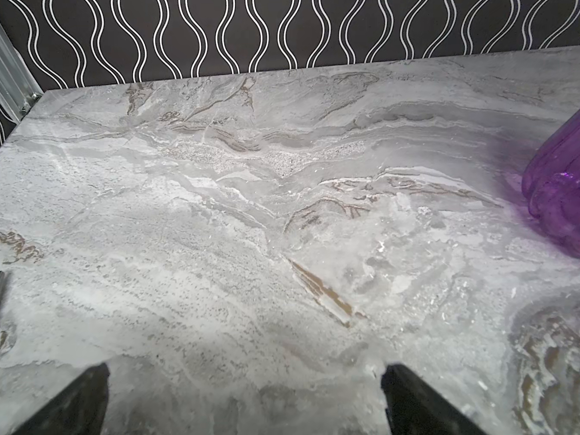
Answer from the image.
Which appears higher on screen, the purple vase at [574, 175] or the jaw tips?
The purple vase at [574, 175].
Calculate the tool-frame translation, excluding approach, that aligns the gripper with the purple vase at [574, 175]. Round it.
19 centimeters right, 3 centimeters up.
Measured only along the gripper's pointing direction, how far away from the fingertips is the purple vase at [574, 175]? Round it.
10 centimeters.
